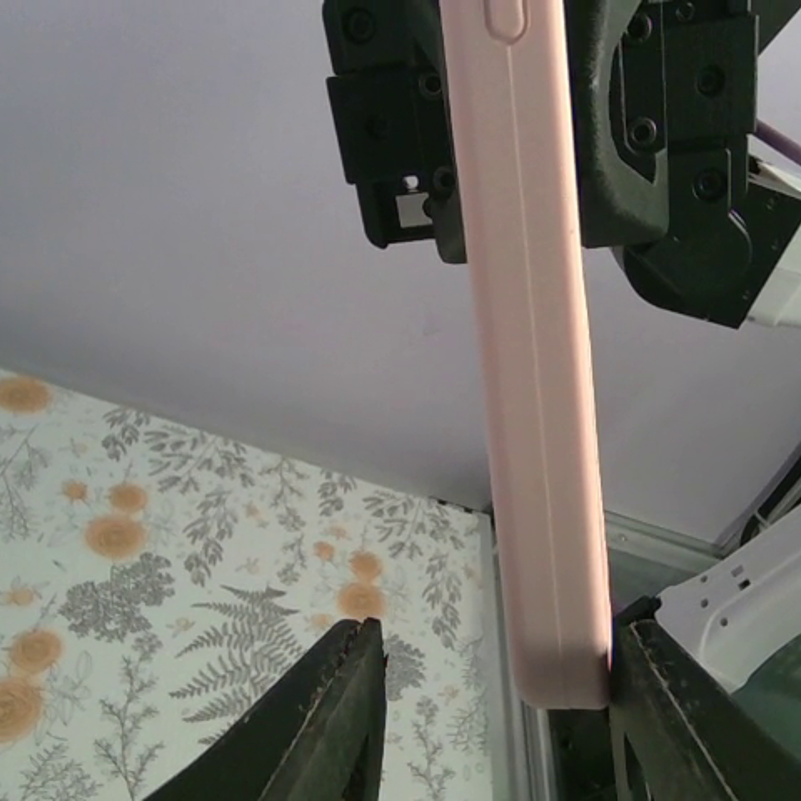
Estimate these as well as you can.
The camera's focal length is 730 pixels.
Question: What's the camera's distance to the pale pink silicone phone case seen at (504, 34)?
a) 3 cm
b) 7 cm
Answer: b

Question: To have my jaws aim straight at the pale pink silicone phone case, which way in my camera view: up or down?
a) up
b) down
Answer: a

